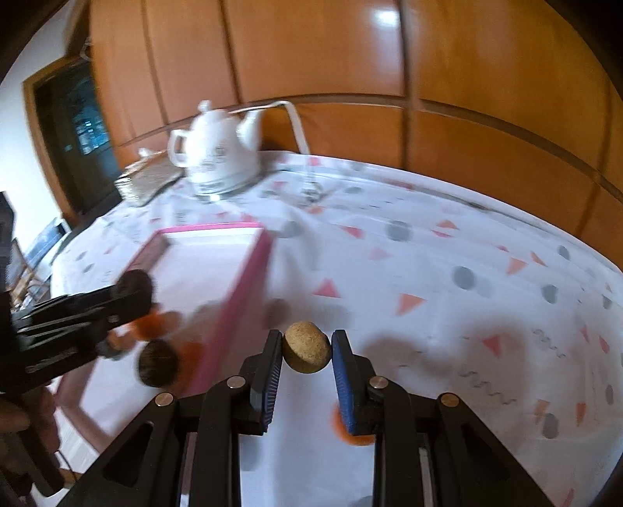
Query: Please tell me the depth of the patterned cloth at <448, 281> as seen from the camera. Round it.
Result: 23 centimetres
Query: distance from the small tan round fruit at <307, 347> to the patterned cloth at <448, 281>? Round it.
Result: 20 centimetres
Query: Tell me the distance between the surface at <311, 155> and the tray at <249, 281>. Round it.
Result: 30 centimetres
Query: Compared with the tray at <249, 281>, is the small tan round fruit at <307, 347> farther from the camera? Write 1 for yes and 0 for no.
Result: 0
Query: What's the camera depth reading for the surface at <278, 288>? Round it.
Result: 23 centimetres
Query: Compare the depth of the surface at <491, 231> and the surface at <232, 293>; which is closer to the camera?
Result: the surface at <232, 293>
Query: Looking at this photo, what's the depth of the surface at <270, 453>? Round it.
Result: 13 centimetres
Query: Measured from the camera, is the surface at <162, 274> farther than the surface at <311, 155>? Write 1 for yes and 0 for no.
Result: 0
